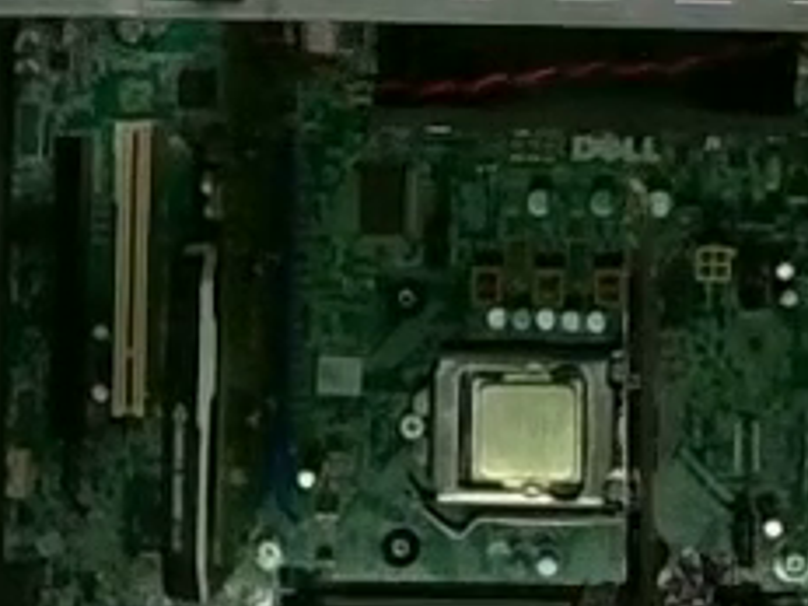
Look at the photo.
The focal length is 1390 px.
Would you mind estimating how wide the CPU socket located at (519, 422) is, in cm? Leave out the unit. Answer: 5.5
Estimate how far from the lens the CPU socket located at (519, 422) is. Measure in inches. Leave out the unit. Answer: 16.2
